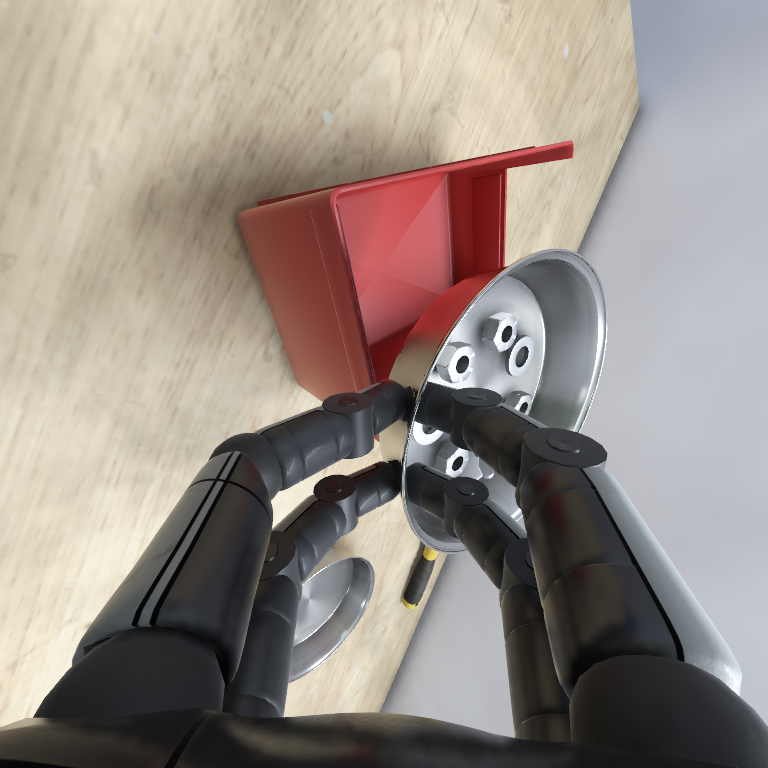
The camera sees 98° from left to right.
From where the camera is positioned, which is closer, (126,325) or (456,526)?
(456,526)

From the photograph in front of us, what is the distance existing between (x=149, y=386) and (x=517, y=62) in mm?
491

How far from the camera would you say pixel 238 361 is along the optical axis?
25.9 cm

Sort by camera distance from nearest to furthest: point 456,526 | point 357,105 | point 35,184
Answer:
1. point 456,526
2. point 35,184
3. point 357,105

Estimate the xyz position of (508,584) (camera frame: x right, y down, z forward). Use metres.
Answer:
(0.034, 0.055, 0.090)

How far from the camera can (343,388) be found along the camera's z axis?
0.221 m

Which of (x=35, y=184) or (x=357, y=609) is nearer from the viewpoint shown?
(x=35, y=184)

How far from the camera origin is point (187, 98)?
193 millimetres

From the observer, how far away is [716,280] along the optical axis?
1.586 ft

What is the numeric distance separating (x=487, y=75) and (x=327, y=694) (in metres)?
0.829

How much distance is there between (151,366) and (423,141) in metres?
0.305

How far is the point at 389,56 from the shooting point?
26.6cm

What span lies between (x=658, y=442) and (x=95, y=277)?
655 mm

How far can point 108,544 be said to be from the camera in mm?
237

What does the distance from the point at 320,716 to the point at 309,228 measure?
17.1cm

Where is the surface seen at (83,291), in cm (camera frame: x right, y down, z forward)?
(-17.1, -5.3, 18.8)

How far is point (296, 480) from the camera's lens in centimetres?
8.7

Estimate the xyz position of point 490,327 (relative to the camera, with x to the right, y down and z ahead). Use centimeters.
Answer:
(5.1, -2.7, 15.9)

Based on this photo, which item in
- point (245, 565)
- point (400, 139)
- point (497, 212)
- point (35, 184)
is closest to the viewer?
point (245, 565)

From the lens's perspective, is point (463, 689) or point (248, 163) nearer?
point (248, 163)

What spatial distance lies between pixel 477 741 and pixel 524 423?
0.068 m

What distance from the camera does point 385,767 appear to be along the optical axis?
0.025m

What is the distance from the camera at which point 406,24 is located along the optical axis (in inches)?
10.52
